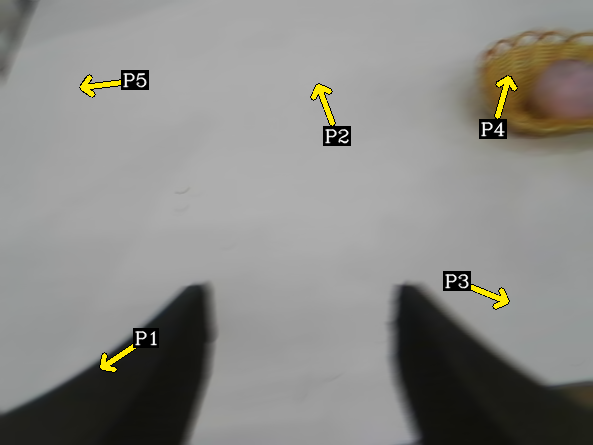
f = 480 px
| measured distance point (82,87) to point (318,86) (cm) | 25.0 |
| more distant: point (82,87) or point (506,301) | point (82,87) |
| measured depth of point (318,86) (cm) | 51.0 |
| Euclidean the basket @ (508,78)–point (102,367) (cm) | 48.5 |
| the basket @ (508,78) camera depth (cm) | 47.5 |
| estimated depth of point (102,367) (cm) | 8.1 |
